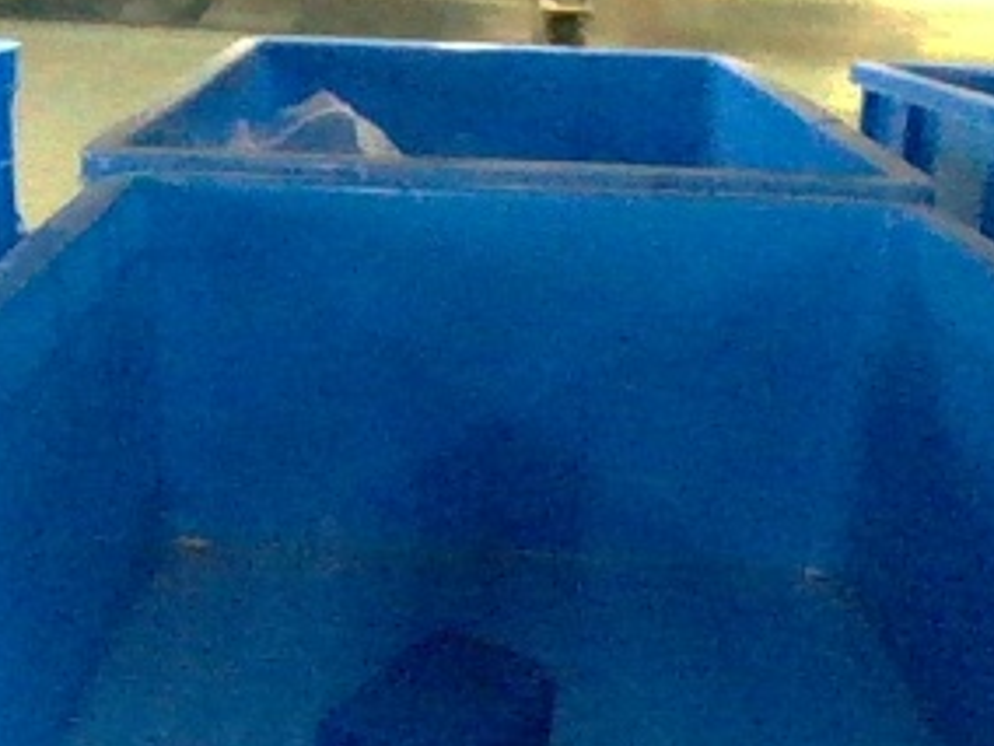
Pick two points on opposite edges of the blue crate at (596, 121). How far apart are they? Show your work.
Actual size: about 33.9 cm
Edges: (157, 107), (850, 130)
Size in pixels = sqrt((850 - 157)^2 + (130 - 107)^2) = 693 px
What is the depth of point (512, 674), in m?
0.424
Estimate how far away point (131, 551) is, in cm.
53.4
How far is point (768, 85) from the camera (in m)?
0.844
